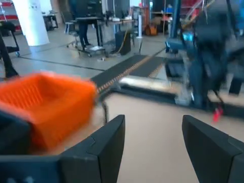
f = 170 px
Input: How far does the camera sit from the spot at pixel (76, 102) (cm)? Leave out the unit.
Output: 26.0
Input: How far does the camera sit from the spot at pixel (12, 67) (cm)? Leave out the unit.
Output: 291.1
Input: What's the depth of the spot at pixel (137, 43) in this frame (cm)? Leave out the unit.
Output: 508.1
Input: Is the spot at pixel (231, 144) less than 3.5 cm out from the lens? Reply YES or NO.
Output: NO
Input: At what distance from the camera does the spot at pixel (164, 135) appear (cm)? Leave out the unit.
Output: 46.0
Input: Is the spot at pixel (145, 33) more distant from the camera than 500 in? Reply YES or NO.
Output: NO
